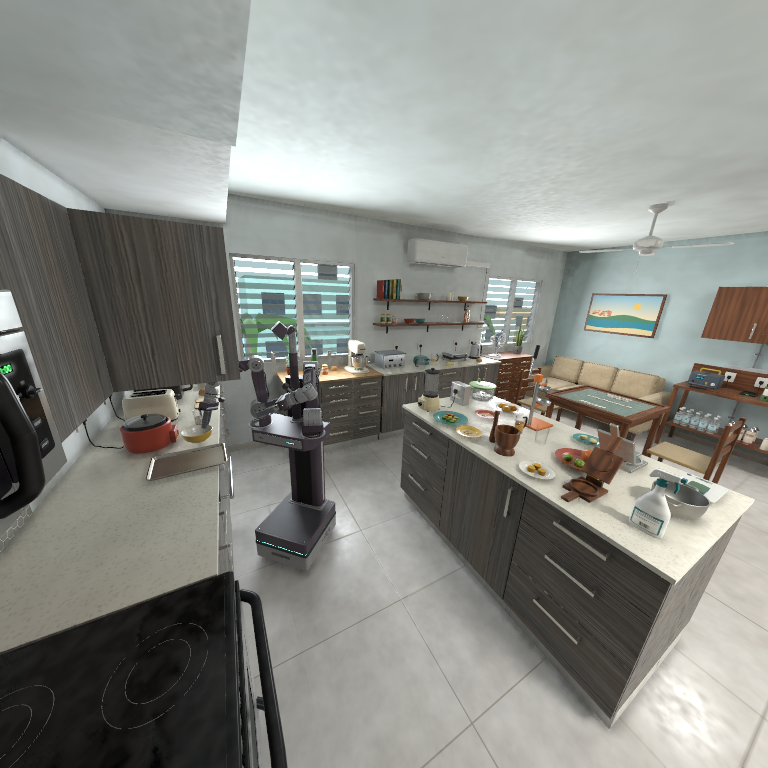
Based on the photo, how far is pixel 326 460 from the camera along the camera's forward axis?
3.180m

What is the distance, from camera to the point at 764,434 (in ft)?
11.159

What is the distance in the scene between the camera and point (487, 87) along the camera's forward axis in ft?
3.890

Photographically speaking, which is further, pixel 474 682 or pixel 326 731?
pixel 474 682

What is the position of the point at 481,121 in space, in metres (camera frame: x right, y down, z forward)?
(0.479, -1.289, 1.416)

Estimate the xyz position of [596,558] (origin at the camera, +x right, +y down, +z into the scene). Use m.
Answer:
(0.866, 0.711, 1.175)

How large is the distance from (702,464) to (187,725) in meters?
3.732

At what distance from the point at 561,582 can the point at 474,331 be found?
3717 millimetres

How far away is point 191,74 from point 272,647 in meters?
2.269

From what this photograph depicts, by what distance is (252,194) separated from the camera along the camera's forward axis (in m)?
2.636

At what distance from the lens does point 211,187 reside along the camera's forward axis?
1.723 m

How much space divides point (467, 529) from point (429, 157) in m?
2.368

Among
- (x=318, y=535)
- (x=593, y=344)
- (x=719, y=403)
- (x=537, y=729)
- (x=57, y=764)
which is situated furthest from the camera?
(x=593, y=344)

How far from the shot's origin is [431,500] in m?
2.181

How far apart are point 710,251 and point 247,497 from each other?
6.037 m

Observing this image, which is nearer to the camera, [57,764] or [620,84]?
[57,764]

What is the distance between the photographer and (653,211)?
99.69 inches

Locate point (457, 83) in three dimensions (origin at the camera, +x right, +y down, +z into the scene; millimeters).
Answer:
(298, -1219, 1170)

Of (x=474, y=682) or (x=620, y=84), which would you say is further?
(x=474, y=682)

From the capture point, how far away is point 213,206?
2.124 meters

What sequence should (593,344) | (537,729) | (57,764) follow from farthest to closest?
1. (593,344)
2. (537,729)
3. (57,764)

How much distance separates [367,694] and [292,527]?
0.946 meters

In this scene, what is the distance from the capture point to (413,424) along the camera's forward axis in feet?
7.273
